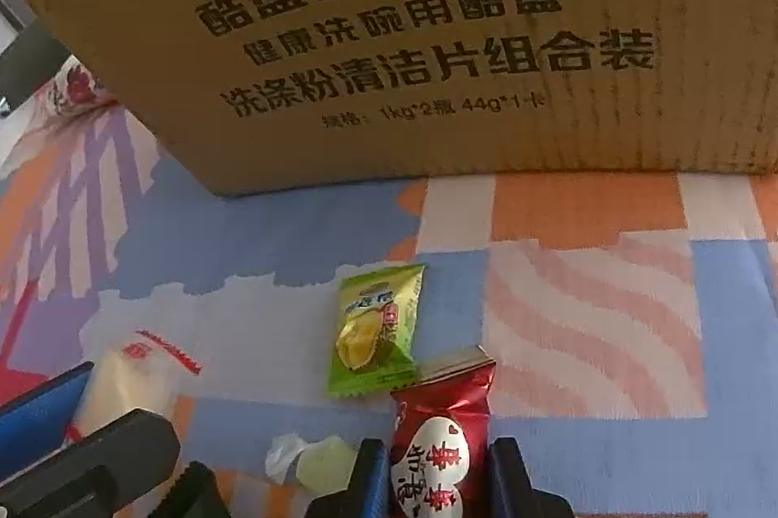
Question: The red snack packet at pixel (440,435) or the green candy packet at pixel (377,304): which one is farther away from the camera?
Answer: the green candy packet

Question: Width across the green candy packet at pixel (377,304), please.
Answer: around 2.3 centimetres

Question: How far off is the green candy packet at pixel (377,304) from the red snack packet at pixel (440,435)?
Answer: around 5.1 centimetres

